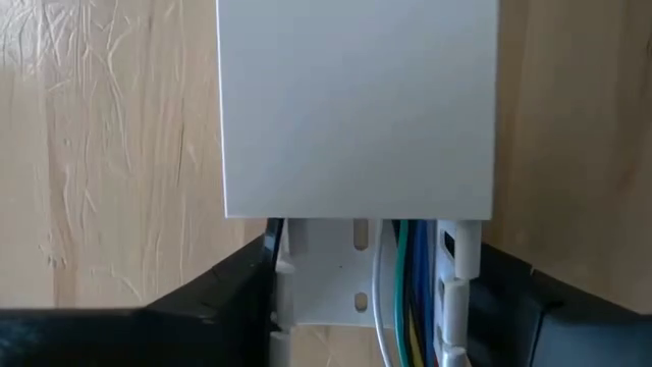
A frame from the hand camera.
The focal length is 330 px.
The difference in camera distance, point (x=156, y=239) minus point (x=261, y=204), is 69 mm.
For the smooth white cover located at (x=357, y=102) versus point (x=191, y=246), the deeper object is point (x=191, y=246).
The distance between the lens and point (x=583, y=146) is 103 mm.
The camera sees point (x=87, y=19) at a depth of 129 mm.
Given point (x=53, y=53) and point (x=549, y=284), the farther one from the lens is point (x=53, y=53).
The straight-line distance between point (x=549, y=284) and the smooth white cover located at (x=357, y=102) is 53 mm.
Going straight from point (x=156, y=239) to point (x=87, y=19) covers 91 mm.
